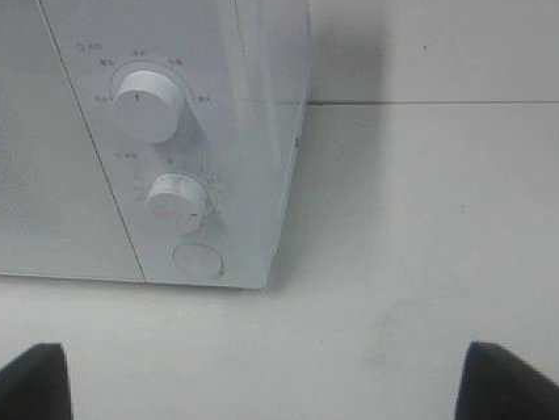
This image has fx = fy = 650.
In the tool frame, what's the up-or-down component of the offset to the round door button at (150, 104) from the tool axis, in metres? Answer in JSON. Positive means up. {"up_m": 0.006}
Give the along-axis distance from the fingertip plane to the round door button at (150, 104). Use metres. Answer in JSON. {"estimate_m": 0.244}
If I wanted my jaws lined up with the round door button at (150, 104), how far would I slide sideways, in metres? Answer in JSON. Count right as positive. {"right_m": -0.053}
